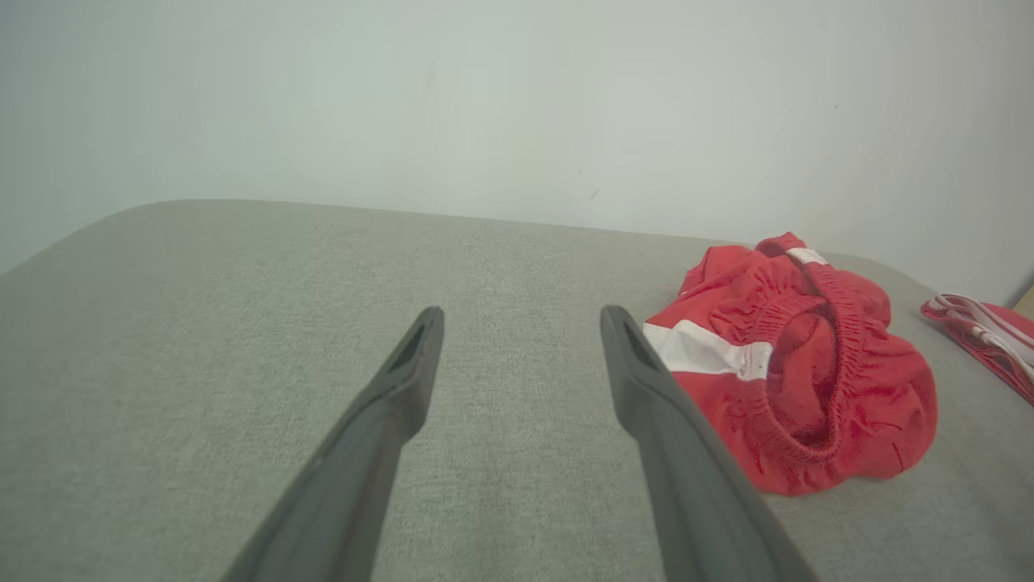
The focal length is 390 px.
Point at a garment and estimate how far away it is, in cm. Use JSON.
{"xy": [809, 386], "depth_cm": 20.7}
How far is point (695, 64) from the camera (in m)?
0.548
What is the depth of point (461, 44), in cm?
50.2
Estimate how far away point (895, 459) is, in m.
0.208
